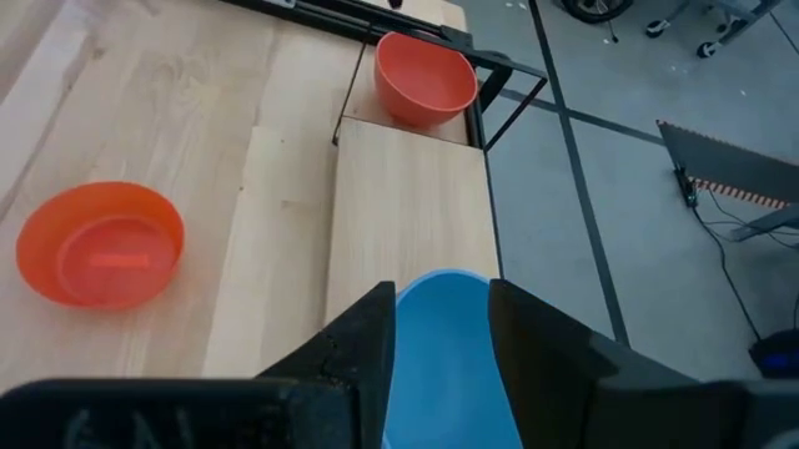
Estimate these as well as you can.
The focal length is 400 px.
| L/R offset from the gripper to the blue bowl at (447, 399) (inches; use signs: + is right) | 1.1 |
| end effector approach distance the blue bowl at (447, 399) (inches) | 6.7 |
